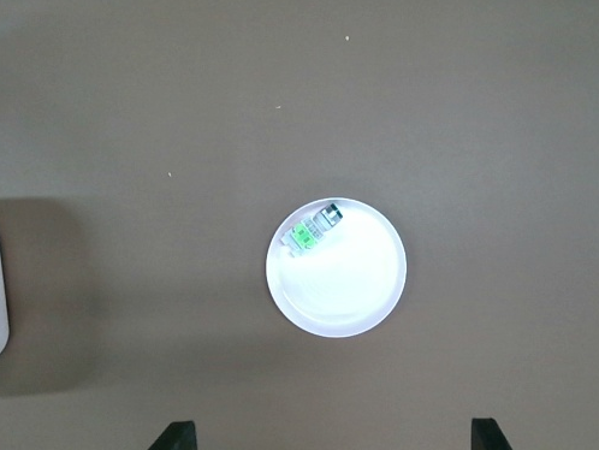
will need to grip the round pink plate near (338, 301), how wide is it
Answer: 18.6 centimetres
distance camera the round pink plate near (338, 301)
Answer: 63.0 centimetres
